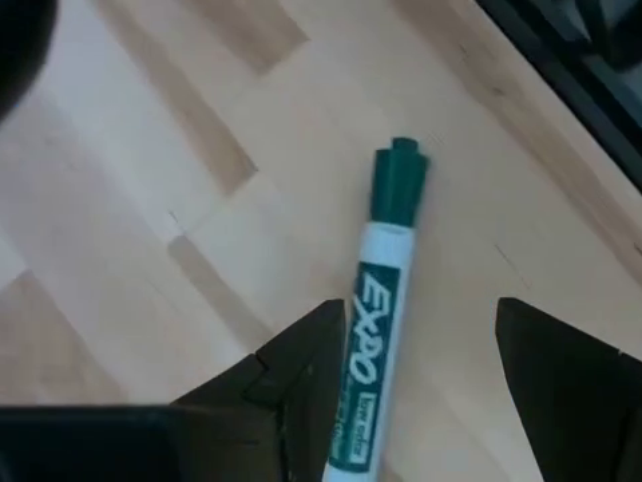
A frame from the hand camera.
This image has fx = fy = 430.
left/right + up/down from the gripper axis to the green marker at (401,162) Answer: 5 millimetres to the left and 32 millimetres up
